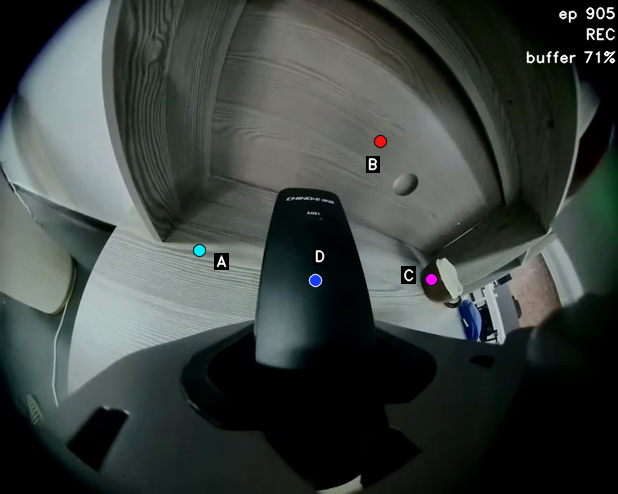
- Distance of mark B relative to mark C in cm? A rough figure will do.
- 29 centimetres.
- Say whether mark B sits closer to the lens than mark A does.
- No.
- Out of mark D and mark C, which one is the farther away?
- Mark C.
